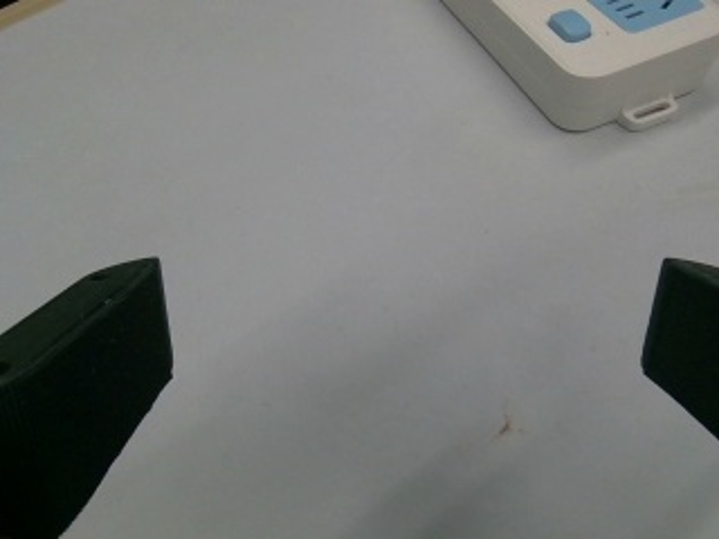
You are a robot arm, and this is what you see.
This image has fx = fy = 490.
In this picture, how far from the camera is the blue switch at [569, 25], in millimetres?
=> Approximately 195mm.
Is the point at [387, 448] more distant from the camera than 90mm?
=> Yes
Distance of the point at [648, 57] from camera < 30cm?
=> Yes
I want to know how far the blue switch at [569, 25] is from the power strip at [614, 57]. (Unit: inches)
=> About 0.9in.
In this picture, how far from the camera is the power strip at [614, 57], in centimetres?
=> Estimated at 18.5cm.
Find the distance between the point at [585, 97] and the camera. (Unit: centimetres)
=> 19.0cm, roughly.
